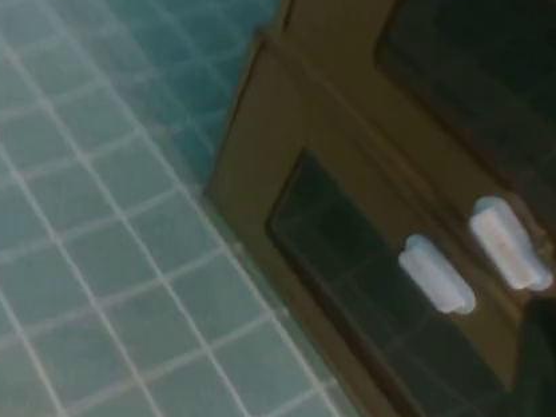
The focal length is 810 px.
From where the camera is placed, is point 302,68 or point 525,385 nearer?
point 525,385

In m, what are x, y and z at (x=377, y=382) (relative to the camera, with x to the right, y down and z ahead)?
(0.052, 0.092, 0.425)

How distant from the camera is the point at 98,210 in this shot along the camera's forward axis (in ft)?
1.550

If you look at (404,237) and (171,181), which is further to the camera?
(171,181)

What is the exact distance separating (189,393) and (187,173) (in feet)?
0.471

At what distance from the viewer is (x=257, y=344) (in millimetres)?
454

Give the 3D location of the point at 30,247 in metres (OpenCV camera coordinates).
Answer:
(-0.138, 0.022, 0.450)

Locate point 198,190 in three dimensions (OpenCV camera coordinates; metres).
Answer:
(-0.049, -0.011, 0.499)

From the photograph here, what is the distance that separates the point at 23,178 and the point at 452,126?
10.68 inches

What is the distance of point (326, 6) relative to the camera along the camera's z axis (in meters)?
0.332

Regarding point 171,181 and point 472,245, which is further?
point 171,181

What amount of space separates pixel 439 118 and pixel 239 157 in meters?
0.153

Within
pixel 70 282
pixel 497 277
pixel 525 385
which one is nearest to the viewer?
pixel 525 385

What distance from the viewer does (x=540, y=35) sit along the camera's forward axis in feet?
0.854

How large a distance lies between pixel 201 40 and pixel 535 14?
1.144ft

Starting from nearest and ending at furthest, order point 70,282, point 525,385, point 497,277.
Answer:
1. point 525,385
2. point 497,277
3. point 70,282

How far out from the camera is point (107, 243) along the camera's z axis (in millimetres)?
462

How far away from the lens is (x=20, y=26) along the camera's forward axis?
0.540m

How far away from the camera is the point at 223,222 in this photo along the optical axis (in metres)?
0.489

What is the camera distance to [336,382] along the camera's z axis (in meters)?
0.460

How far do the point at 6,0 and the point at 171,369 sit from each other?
0.941 feet

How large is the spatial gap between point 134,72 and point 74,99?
0.157ft

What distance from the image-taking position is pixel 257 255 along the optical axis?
472mm
